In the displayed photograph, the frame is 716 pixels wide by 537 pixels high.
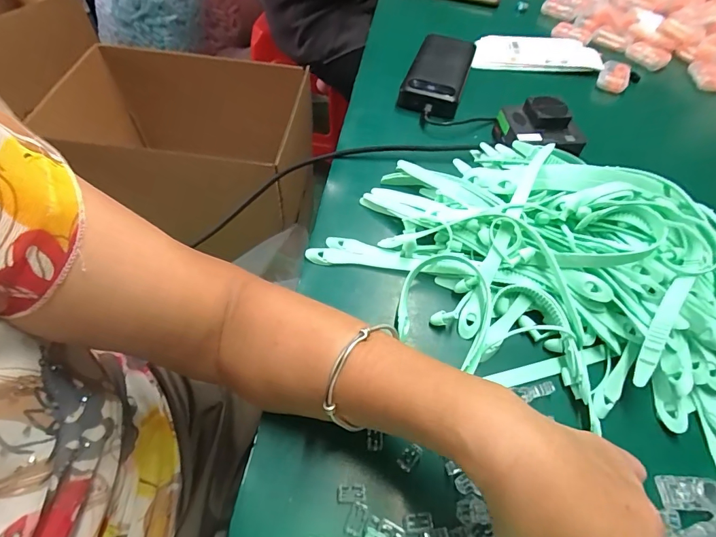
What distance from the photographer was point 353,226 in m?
0.384

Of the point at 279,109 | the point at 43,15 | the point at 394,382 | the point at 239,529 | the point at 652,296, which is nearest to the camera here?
the point at 394,382

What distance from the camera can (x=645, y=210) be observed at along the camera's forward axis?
334 mm

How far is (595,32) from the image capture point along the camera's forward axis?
23.52 inches

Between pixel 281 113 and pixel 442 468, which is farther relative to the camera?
pixel 281 113

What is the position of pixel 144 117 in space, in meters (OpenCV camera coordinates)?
(-0.607, -0.430, 1.154)

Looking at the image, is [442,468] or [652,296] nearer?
[442,468]

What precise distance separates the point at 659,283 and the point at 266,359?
0.301 metres

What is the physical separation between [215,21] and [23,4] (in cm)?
68.1

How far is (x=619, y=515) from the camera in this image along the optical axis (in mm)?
181

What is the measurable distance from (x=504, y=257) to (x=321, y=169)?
3.915 ft

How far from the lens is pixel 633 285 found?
12.43 inches

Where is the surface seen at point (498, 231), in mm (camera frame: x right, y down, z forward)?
(120, -32, 345)

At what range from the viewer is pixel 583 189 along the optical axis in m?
0.350

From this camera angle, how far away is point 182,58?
98.4 centimetres

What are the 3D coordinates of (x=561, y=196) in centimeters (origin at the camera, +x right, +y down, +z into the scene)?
(17.8, -6.3, 35.5)

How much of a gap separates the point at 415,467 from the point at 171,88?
3.704 ft

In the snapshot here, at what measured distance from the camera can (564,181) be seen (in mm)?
357

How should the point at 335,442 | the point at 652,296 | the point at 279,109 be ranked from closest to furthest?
1. the point at 335,442
2. the point at 652,296
3. the point at 279,109

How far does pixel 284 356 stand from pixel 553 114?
0.382m

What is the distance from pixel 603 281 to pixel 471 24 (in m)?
0.563

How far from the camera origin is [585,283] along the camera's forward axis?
1.059ft
